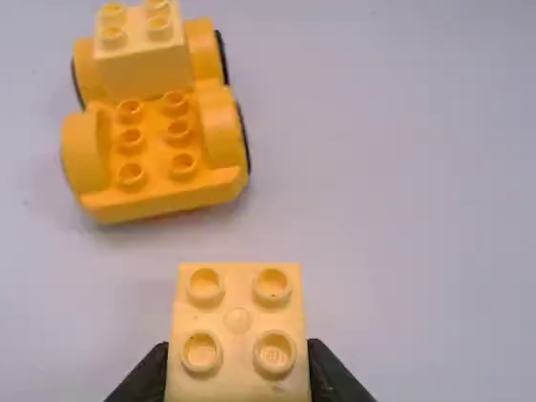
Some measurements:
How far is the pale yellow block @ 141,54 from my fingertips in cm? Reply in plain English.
The fingertips are 10.4 centimetres from the pale yellow block @ 141,54.
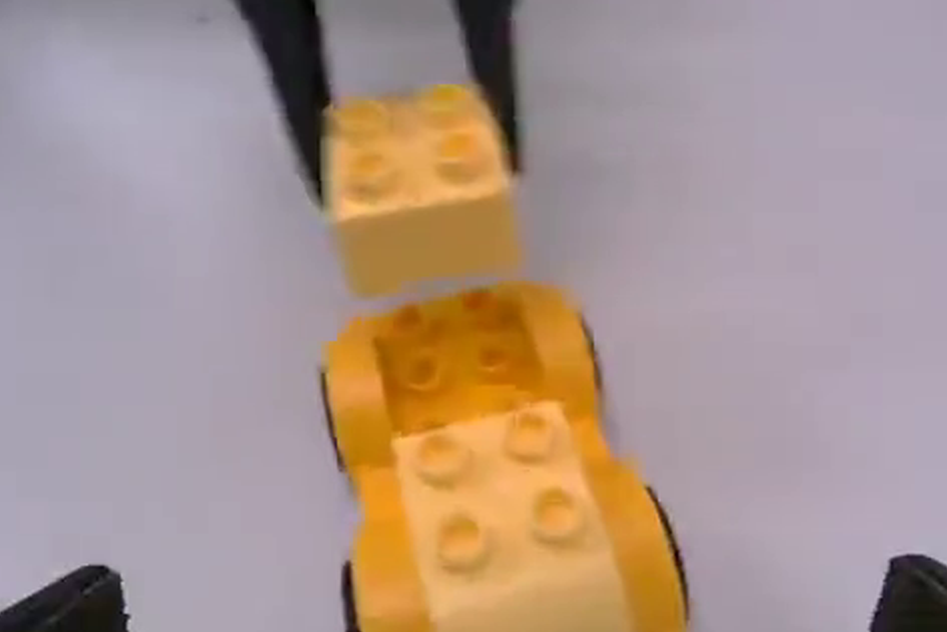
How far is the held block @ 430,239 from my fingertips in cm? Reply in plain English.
The fingertips are 6.7 centimetres from the held block @ 430,239.
